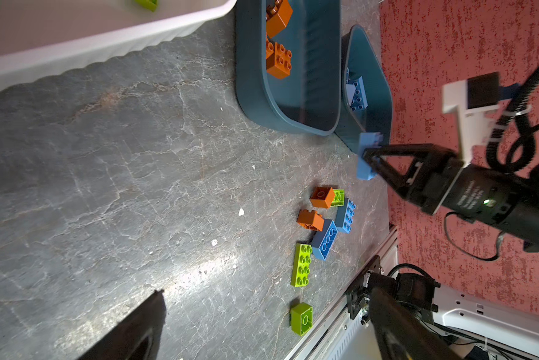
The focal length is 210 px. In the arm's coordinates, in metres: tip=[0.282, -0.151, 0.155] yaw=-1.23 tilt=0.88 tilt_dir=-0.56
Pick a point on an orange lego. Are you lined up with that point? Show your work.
Orange lego: at (311, 220)
Where the gripper would land if lowered vertically: (159, 244)
Offset right in the picture ≈ 0.220 m
Offset up in the picture ≈ 0.003 m
Picture right, in the arm's axes = (cos(yaw), sin(yaw)) = (cos(-1.23), sin(-1.23)) = (0.334, -0.942)
Picture up, in the arm's axes = (-sin(yaw), cos(yaw)) = (0.942, 0.334)
Move = offset right * picture right + offset up * picture up = 0.220 * (0.334, -0.942) + 0.003 * (0.942, 0.334) = (0.076, -0.206) m
Target = tip + move = (0.282, -0.151) + (0.076, -0.206) = (0.358, -0.357) m
Distance to move = sqrt(0.076^2 + (-0.206)^2) = 0.220 m
Lined up (within 0.02 m)? 0.220 >= 0.02, so no
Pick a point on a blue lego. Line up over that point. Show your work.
Blue lego: at (323, 239)
Where the gripper would land if lowered vertically: (159, 244)
Offset right in the picture ≈ 0.263 m
Offset up in the picture ≈ -0.032 m (as if seen from straight overhead; perspective puts the point's pixel above the landing spot)
Picture right, in the arm's axes = (cos(yaw), sin(yaw)) = (cos(-1.23), sin(-1.23)) = (0.334, -0.942)
Picture up, in the arm's axes = (-sin(yaw), cos(yaw)) = (0.942, 0.334)
Move = offset right * picture right + offset up * picture up = 0.263 * (0.334, -0.942) + (-0.032) * (0.942, 0.334) = (0.058, -0.258) m
Target = tip + move = (0.282, -0.151) + (0.058, -0.258) = (0.340, -0.409) m
Distance to move = sqrt(0.058^2 + (-0.258)^2) = 0.264 m
Lined up already (within 0.02 m)? 0.264 >= 0.02, so no
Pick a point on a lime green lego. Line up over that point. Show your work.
Lime green lego: at (303, 250)
Where the gripper would land if lowered vertically: (159, 244)
Offset right in the picture ≈ 0.218 m
Offset up in the picture ≈ -0.044 m
Picture right, in the arm's axes = (cos(yaw), sin(yaw)) = (cos(-1.23), sin(-1.23)) = (0.334, -0.942)
Picture up, in the arm's axes = (-sin(yaw), cos(yaw)) = (0.942, 0.334)
Move = offset right * picture right + offset up * picture up = 0.218 * (0.334, -0.942) + (-0.044) * (0.942, 0.334) = (0.031, -0.220) m
Target = tip + move = (0.282, -0.151) + (0.031, -0.220) = (0.313, -0.371) m
Distance to move = sqrt(0.031^2 + (-0.220)^2) = 0.222 m
Lined up already (within 0.02 m)? 0.222 >= 0.02, so no
